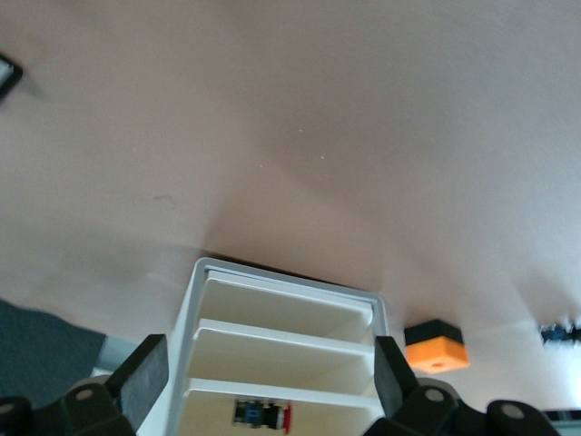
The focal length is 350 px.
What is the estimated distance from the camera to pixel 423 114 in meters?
0.281

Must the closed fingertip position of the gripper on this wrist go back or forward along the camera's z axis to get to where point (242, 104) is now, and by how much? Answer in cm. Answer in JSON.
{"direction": "forward", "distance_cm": 11.9}

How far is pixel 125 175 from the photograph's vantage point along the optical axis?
36.0 centimetres

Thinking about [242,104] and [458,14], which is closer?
[458,14]

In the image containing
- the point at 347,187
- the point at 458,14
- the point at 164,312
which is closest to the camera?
the point at 458,14

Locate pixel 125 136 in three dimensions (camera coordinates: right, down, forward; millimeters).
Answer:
(-152, -77, 317)

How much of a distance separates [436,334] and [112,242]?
20.74 inches

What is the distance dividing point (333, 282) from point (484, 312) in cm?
26.1

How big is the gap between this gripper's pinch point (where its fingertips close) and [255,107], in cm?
19.8

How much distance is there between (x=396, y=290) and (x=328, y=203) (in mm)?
226

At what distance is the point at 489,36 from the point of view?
23.0cm

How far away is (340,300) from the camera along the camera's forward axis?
0.515 metres

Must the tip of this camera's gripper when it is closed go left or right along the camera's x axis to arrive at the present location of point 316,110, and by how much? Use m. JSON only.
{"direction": "right", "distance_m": 0.029}

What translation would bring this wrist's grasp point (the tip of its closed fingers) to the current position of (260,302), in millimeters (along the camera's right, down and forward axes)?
(-38, 58, 360)

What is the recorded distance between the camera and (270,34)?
0.238 m

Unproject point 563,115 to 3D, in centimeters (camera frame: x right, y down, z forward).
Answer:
(21.1, -8.3, 27.3)

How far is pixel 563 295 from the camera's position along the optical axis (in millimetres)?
508

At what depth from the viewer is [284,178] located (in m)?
0.349

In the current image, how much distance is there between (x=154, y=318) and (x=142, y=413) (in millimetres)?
596

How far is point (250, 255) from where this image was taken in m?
0.471

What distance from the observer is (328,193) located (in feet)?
1.190

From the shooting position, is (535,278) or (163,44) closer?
(163,44)

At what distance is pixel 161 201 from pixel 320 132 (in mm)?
200

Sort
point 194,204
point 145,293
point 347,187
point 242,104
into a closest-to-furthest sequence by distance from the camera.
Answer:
point 242,104 → point 347,187 → point 194,204 → point 145,293

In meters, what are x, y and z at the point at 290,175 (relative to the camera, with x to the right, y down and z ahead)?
(-0.002, -0.045, 0.346)

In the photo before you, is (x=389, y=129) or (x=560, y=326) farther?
(x=560, y=326)

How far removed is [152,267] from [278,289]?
190mm
